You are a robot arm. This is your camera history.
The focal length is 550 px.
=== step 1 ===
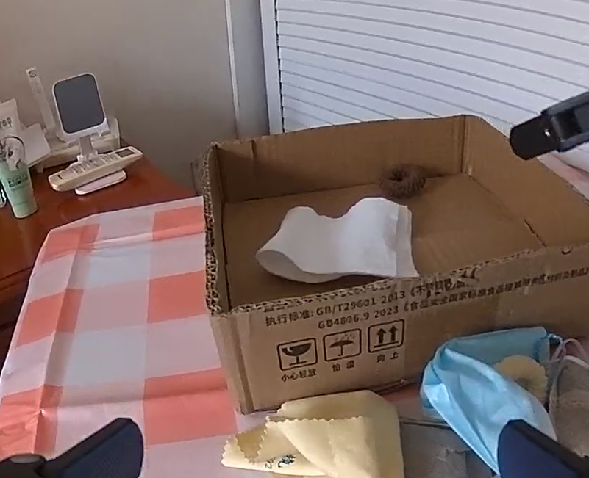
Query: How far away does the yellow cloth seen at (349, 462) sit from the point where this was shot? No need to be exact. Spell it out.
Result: twenty-three centimetres
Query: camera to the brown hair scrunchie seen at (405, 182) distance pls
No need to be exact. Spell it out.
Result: forty-eight centimetres
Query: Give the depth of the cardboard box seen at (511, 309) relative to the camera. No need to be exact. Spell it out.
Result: twenty-nine centimetres
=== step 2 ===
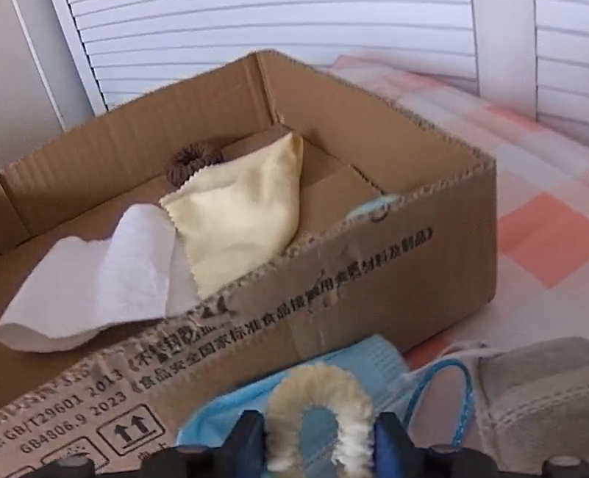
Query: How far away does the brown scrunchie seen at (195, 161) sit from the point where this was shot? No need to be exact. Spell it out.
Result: thirty-six centimetres
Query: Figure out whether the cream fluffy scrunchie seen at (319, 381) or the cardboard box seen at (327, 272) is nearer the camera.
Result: the cream fluffy scrunchie
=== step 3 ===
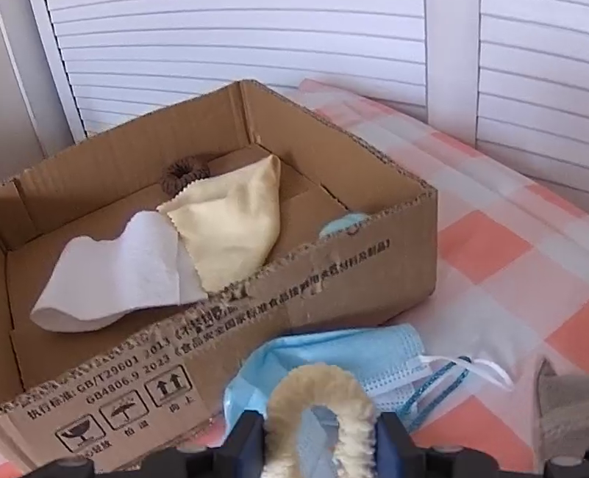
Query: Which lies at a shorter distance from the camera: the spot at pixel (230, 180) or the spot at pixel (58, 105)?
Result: the spot at pixel (230, 180)
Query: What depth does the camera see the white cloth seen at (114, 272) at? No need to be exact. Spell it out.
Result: thirty-four centimetres
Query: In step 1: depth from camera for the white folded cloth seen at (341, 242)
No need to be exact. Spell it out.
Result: thirty-nine centimetres
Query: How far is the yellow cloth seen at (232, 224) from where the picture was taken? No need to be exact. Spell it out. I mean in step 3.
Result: thirty-six centimetres
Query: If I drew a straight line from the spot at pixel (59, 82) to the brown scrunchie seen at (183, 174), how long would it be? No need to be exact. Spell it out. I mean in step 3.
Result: sixty-five centimetres
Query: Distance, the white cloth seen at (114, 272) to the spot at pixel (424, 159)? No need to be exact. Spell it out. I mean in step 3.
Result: twenty-six centimetres
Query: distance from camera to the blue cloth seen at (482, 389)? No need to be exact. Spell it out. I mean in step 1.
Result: twenty-three centimetres
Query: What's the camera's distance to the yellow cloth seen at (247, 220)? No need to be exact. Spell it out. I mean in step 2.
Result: twenty-nine centimetres
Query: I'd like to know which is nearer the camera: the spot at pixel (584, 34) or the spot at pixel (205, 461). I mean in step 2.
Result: the spot at pixel (205, 461)
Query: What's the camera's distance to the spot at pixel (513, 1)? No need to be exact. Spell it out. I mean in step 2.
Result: thirty-six centimetres
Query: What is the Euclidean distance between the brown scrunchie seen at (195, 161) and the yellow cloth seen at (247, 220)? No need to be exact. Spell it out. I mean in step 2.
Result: nine centimetres
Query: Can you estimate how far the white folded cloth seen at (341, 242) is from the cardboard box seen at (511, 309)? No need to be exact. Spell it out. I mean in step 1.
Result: fourteen centimetres
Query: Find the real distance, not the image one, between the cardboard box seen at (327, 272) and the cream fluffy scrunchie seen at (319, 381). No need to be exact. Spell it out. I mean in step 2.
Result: five centimetres
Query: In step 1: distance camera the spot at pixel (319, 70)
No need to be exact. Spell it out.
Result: ninety-five centimetres
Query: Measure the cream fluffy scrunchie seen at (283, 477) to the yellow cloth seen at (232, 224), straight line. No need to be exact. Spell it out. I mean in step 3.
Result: twenty-four centimetres
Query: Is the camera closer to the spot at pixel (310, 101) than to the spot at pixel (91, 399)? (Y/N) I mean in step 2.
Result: N
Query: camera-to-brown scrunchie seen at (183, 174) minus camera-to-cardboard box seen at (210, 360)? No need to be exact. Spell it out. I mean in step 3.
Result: twenty centimetres
